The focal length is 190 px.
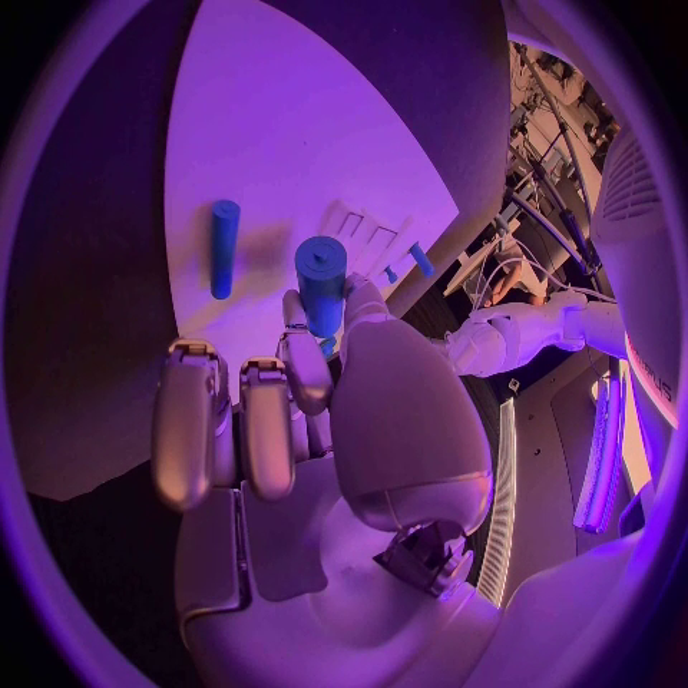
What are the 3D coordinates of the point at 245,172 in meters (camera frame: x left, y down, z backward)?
(0.047, -0.069, -0.075)

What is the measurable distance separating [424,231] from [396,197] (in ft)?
0.413

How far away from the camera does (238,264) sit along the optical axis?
11.7 cm

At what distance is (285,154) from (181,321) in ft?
0.379

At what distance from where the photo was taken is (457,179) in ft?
0.648

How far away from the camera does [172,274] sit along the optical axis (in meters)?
0.086

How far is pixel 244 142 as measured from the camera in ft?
0.210

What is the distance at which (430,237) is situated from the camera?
0.288m

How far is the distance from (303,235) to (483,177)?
13.25 inches

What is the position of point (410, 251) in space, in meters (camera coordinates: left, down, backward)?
(-0.107, -0.109, -0.262)

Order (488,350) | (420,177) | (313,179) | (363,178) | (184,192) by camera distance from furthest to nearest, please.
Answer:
(488,350) > (420,177) > (363,178) > (313,179) > (184,192)

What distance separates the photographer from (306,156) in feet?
0.289

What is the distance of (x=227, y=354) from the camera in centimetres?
18.7

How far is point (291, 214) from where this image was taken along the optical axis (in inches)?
4.47

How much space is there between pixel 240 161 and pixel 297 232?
0.063 metres

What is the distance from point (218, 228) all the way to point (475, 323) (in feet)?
1.359

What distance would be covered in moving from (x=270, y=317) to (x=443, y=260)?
1.675ft

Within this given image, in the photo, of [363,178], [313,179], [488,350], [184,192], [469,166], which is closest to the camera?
[184,192]

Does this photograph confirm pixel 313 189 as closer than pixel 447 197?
Yes

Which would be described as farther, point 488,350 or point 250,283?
point 488,350

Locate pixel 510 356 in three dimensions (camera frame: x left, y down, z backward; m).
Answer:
(-0.346, 0.021, -0.296)

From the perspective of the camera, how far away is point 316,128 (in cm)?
7.7
